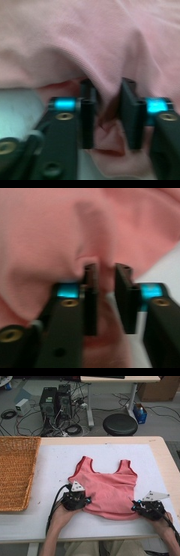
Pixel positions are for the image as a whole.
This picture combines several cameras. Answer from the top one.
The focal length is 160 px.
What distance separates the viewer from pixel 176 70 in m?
0.13

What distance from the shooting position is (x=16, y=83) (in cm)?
10.8

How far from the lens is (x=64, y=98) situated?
0.278 feet

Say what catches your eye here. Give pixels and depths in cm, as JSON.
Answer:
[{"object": "pink cloth", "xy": [158, 45], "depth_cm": 14.6}]

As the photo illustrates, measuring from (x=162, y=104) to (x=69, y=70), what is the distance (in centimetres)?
6.2

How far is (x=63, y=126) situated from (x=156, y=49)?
4.50 inches

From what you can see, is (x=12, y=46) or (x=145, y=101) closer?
(x=145, y=101)

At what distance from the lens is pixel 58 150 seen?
2.11 inches

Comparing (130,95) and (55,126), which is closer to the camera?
(55,126)

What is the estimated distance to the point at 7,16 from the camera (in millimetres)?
118

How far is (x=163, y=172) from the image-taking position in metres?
0.07

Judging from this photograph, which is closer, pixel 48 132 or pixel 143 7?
pixel 48 132

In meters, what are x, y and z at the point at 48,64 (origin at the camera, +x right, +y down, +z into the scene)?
(-0.027, -0.017, 0.105)

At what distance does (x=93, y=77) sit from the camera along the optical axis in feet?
0.32

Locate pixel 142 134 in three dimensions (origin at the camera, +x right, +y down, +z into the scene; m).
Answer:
(0.026, 0.023, 0.082)

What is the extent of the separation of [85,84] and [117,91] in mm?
21

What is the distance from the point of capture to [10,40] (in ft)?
0.37

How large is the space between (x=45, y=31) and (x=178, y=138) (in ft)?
0.30
